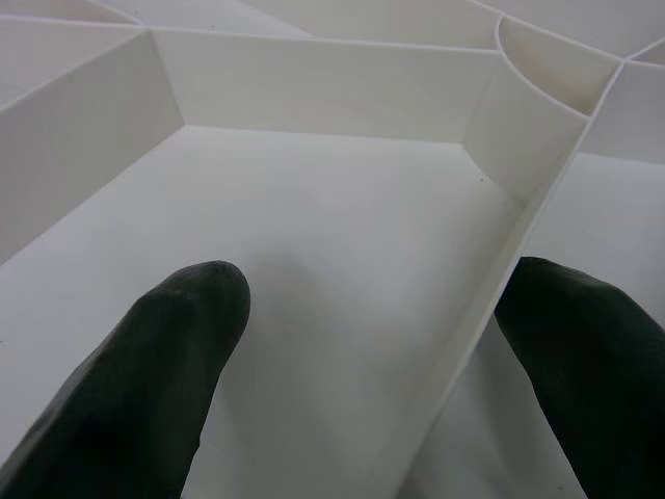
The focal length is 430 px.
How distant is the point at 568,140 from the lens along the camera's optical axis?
11.3cm

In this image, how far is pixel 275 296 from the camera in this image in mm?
116

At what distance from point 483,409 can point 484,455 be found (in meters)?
0.010

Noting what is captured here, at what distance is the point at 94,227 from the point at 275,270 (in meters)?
0.062

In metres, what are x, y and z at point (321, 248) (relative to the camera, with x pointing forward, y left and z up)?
(0.124, 0.005, 0.001)

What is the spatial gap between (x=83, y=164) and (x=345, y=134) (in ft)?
0.292

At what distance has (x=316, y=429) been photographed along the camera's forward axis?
0.095 m

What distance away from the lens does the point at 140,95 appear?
14.7 cm

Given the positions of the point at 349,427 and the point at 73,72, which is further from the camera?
the point at 73,72

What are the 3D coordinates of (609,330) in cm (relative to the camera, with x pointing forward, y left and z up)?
(6.5, -4.2, -1.2)

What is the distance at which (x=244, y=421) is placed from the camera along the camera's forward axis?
0.096 metres

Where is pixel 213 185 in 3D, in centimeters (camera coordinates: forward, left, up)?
(14.4, 4.3, 2.2)

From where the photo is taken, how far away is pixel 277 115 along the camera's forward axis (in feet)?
0.510

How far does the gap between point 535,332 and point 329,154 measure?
0.094 metres

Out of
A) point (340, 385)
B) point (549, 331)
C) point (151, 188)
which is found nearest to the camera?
point (549, 331)

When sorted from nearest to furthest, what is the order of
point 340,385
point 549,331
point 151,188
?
point 549,331 < point 340,385 < point 151,188

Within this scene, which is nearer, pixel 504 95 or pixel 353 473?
pixel 353 473

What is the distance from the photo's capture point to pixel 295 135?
0.156 metres

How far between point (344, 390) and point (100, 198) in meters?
0.104

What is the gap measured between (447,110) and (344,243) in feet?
0.198

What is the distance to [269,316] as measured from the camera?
11.3 cm

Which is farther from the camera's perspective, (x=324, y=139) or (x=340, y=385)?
(x=324, y=139)

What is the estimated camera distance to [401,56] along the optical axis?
5.20 inches
